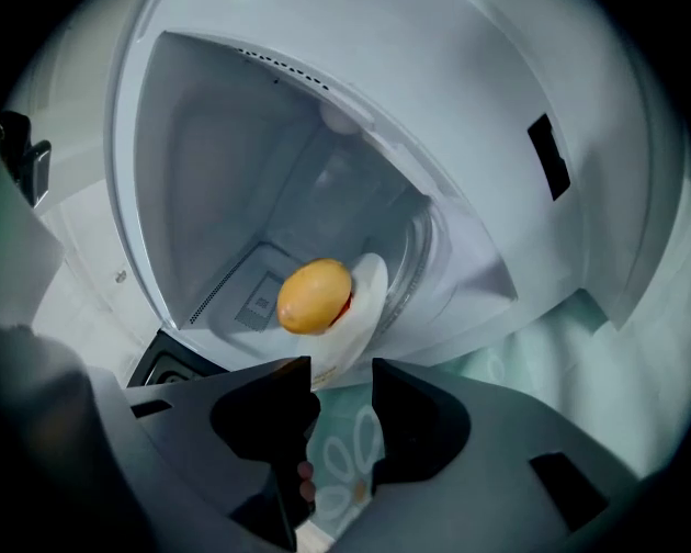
Of the point at (401, 350) and the point at (256, 300), the one farther from the camera is the point at (256, 300).
The segment joining the point at (448, 349) and the point at (250, 349) has a length of 256 millimetres.
The real-world distance between the point at (204, 352) and the point at (256, 300) is approximately 132 millimetres.
